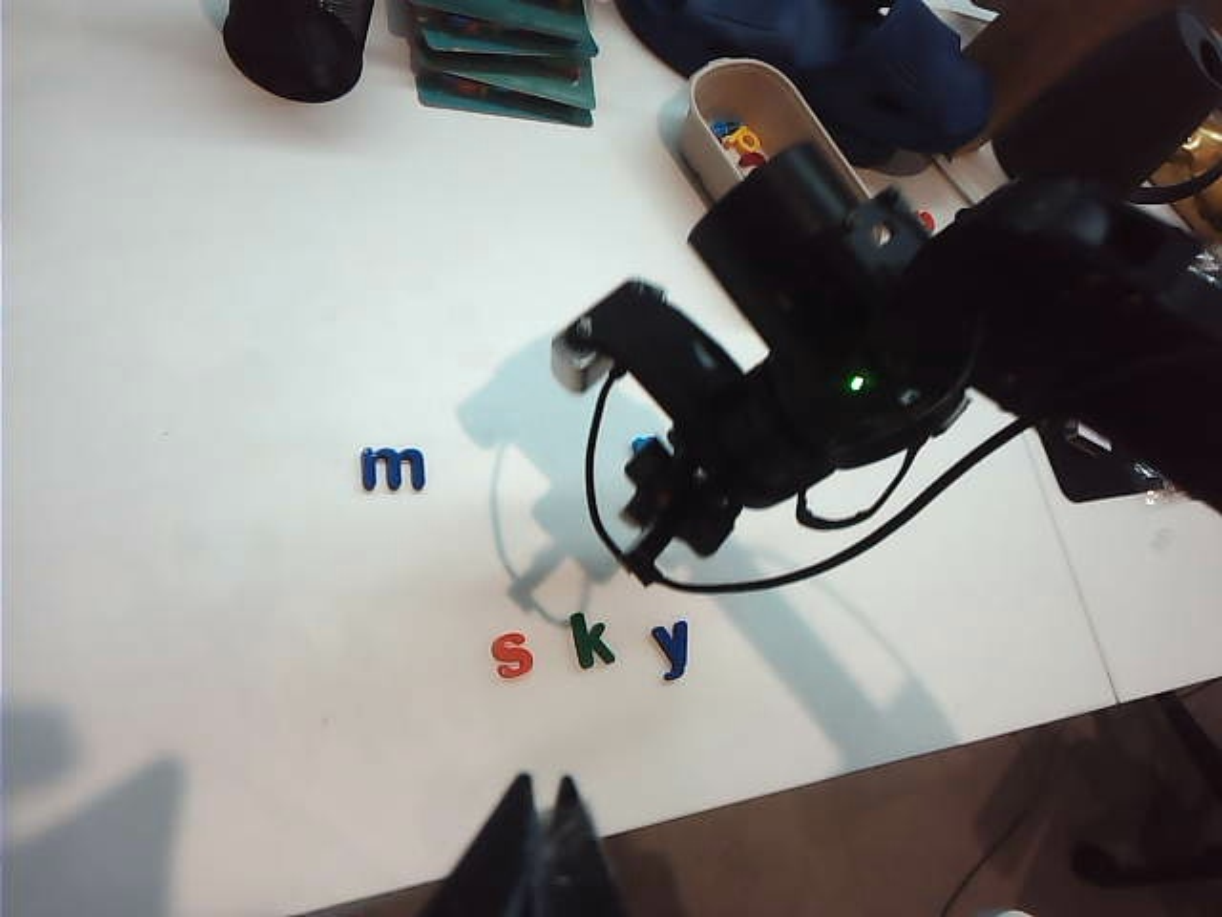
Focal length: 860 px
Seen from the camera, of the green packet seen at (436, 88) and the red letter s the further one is the green packet.
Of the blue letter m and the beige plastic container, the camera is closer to the blue letter m.
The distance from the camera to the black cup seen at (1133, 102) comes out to seventy-nine centimetres.
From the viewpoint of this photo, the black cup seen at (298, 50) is fifty-four centimetres away.
